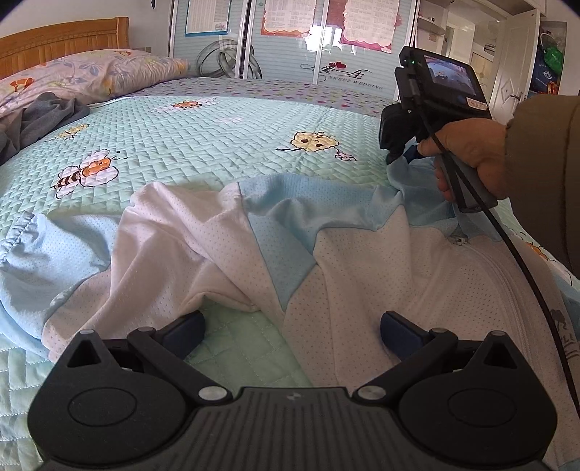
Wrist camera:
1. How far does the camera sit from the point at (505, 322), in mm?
From the viewpoint of this photo, the point at (505, 322) is 134 mm away.
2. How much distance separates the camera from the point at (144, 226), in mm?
The point at (144, 226) appears at a camera distance of 158 mm.
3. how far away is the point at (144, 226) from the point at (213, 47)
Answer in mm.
The direct distance between the point at (213, 47) and the point at (144, 226) works out to 2465 mm.
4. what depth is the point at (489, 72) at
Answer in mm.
Seen from the camera, the point at (489, 72) lies at a depth of 1943 mm.
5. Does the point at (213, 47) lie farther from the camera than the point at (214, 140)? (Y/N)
Y
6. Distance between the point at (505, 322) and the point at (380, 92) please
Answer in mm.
The distance from the point at (505, 322) to the point at (380, 92) is 2308 mm.
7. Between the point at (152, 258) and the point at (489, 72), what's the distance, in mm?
Between the point at (152, 258) and the point at (489, 72), the distance is 3534 mm.
